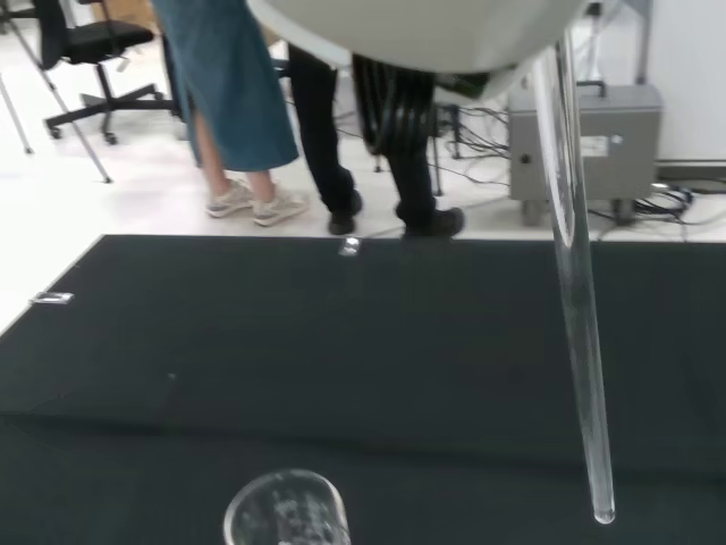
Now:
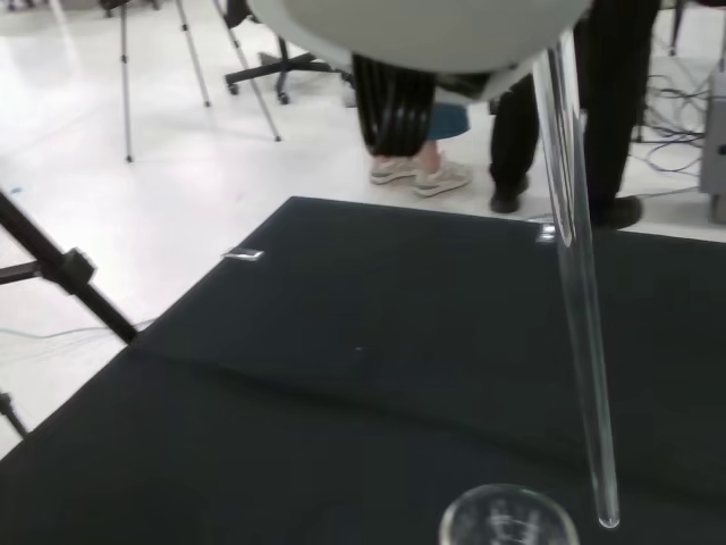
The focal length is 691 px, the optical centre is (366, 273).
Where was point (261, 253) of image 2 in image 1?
[70, 296]
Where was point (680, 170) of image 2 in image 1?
[493, 181]
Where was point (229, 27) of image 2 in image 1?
[43, 70]
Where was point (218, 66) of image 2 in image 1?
[36, 110]
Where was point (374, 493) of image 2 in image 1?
[185, 509]
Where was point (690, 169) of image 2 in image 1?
[502, 179]
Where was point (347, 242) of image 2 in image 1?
[160, 275]
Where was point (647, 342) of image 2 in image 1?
[432, 333]
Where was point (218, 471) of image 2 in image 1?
[26, 515]
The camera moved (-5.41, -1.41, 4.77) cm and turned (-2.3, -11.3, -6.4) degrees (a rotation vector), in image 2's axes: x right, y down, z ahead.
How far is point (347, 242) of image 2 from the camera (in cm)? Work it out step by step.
In image 1: (160, 275)
Lens distortion: small
Corrected for the turn = (160, 275) rotated by (2.3, 11.3, 6.4) degrees = (304, 233)
Parallax in x = 304 - 347 = -43 px
Pixels from centre = 304 - 366 = -62 px
Depth = (focal length * move right - pixels from centre * move ahead) / parallax = (691 * (-5.41) - (-62) * 4.77) / (-43) = (-3738.31 - (-295.74)) / (-43) = -3442.57 / (-43) = 80.1 cm
